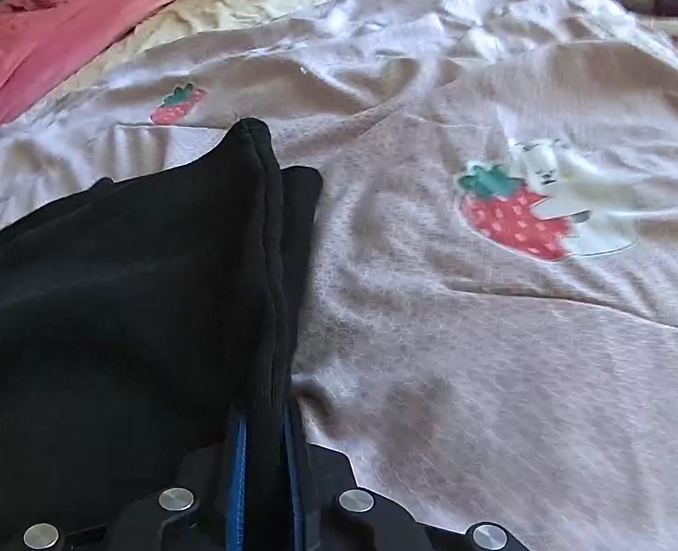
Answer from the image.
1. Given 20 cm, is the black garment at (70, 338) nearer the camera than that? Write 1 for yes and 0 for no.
1
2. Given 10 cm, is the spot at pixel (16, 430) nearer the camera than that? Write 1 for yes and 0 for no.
0
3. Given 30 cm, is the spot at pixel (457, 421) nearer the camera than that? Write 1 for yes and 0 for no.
1
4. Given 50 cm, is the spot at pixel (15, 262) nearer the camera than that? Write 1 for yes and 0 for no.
1
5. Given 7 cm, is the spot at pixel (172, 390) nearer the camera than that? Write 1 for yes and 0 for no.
0
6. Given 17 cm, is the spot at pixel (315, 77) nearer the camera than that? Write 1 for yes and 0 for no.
0
